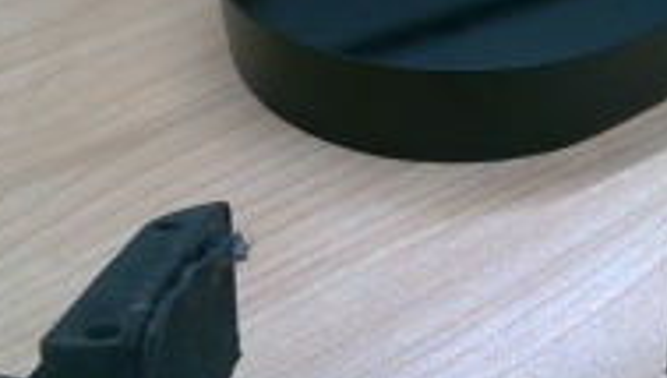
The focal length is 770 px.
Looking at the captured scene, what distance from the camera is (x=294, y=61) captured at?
207mm

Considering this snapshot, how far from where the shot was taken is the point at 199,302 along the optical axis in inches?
3.43

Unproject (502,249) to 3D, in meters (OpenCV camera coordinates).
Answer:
(0.042, 0.015, 0.185)

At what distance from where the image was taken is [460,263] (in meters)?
0.18

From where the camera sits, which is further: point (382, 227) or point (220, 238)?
point (382, 227)

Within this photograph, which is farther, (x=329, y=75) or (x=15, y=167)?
(x=15, y=167)

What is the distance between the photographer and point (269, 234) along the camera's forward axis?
0.642 feet

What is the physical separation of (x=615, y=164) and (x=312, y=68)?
85 millimetres

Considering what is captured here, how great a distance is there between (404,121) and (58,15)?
14.7 cm

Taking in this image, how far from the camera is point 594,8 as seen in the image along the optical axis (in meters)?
0.26

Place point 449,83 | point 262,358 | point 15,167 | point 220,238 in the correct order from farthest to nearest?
point 15,167 → point 449,83 → point 262,358 → point 220,238

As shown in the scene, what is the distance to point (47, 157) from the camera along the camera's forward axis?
226 millimetres

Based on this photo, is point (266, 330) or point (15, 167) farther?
point (15, 167)

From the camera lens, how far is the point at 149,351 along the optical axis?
7.3 cm

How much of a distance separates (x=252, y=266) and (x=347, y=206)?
30 millimetres

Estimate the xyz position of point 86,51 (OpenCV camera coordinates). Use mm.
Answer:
(-82, -46, 263)

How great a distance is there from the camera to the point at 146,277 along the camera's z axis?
0.271 ft

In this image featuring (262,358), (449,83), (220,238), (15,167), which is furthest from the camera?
(15,167)

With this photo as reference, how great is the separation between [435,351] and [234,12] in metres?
0.11

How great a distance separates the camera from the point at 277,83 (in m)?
0.22

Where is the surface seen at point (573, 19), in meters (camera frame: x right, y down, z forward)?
(0.080, -0.056, 0.251)

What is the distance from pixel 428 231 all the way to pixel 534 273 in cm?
2.9

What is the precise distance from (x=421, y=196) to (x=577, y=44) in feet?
0.27
